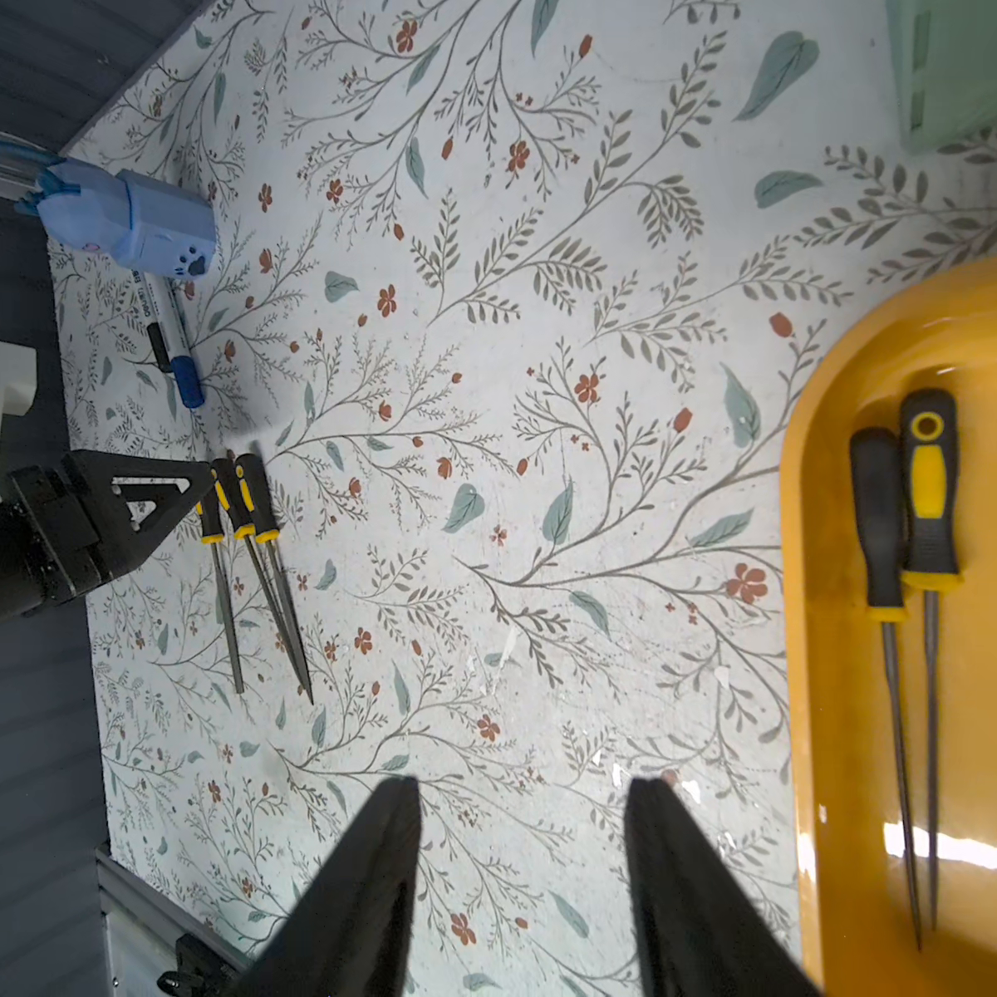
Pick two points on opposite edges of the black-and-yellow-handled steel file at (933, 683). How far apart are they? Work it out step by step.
True size ≈ 16.4 cm
Opposite edges: (928, 389), (937, 883)
Apparent size = √((937 − 928)² + (883 − 389)²) = 494 px
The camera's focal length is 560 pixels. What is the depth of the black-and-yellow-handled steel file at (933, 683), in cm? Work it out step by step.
Depth = focal length × true size ÷ apparent size = 560 × 16.4 ÷ 494 = 18.6 cm
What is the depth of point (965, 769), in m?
0.193
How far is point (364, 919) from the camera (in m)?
0.067
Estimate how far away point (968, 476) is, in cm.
18.7
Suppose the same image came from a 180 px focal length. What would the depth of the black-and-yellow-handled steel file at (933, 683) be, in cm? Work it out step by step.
Depth = focal length × true size ÷ apparent size = 180 × 16.4 ÷ 494 = 6.0 cm
